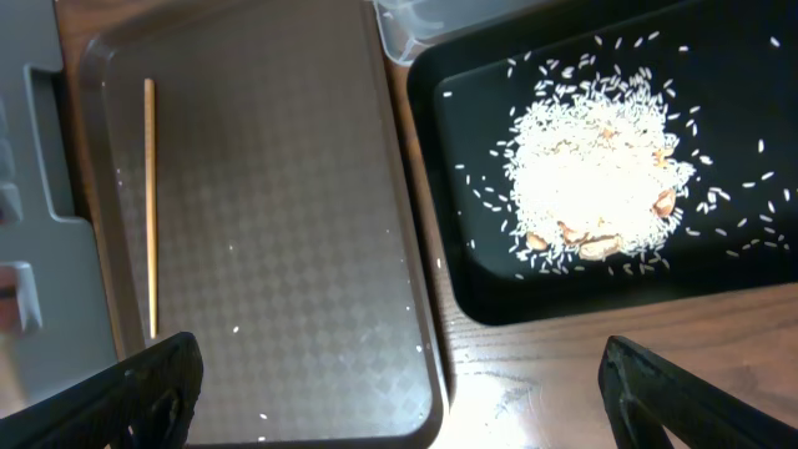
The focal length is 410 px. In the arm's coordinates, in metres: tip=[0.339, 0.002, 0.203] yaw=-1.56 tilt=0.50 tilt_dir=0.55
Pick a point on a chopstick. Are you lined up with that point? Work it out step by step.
Chopstick: pixel (151, 160)
Spot straight below the gripper: (474, 268)
Error right in the image ≈ -0.295 m
Error up in the image ≈ 0.091 m
Image right, in the arm's axes = (cos(yaw), sin(yaw)) = (cos(-1.56), sin(-1.56)) = (0.011, -1.000)
Image up, in the arm's axes = (-sin(yaw), cos(yaw)) = (1.000, 0.011)
Move = error right × image right + error up × image up = -0.295 × (0.011, -1.000) + 0.091 × (1.000, 0.011) = (0.088, 0.296) m
Goal = tip + move = (0.339, 0.002) + (0.088, 0.296) = (0.427, 0.298) m
Length of the move = √(0.088² + 0.296²) = 0.309 m
Lined up (within 0.02 m)? 0.309 ≥ 0.02, so no
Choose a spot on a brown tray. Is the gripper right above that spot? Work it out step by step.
Brown tray: pixel (292, 286)
Spot straight below the gripper: (474, 268)
Error right in the image ≈ -0.150 m
Error up in the image ≈ -0.019 m
Image right, in the arm's axes = (cos(yaw), sin(yaw)) = (cos(-1.56), sin(-1.56)) = (0.011, -1.000)
Image up, in the arm's axes = (-sin(yaw), cos(yaw)) = (1.000, 0.011)
Move = error right × image right + error up × image up = -0.150 × (0.011, -1.000) + (-0.019) × (1.000, 0.011) = (-0.021, 0.150) m
Goal = tip + move = (0.339, 0.002) + (-0.021, 0.150) = (0.318, 0.152) m
Length of the move = √((-0.021)² + 0.150²) = 0.151 m
Lined up (within 0.02 m)? 0.151 ≥ 0.02, so no
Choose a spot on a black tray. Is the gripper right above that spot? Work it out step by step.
Black tray: pixel (732, 75)
Spot straight below the gripper: (474, 268)
Error right in the image ≈ 0.158 m
Error up in the image ≈ 0.126 m
Image right, in the arm's axes = (cos(yaw), sin(yaw)) = (cos(-1.56), sin(-1.56)) = (0.011, -1.000)
Image up, in the arm's axes = (-sin(yaw), cos(yaw)) = (1.000, 0.011)
Move = error right × image right + error up × image up = 0.158 × (0.011, -1.000) + 0.126 × (1.000, 0.011) = (0.128, -0.157) m
Goal = tip + move = (0.339, 0.002) + (0.128, -0.157) = (0.467, -0.155) m
Length of the move = √(0.128² + (-0.157)²) = 0.203 m
Lined up (within 0.02 m)? 0.203 ≥ 0.02, so no
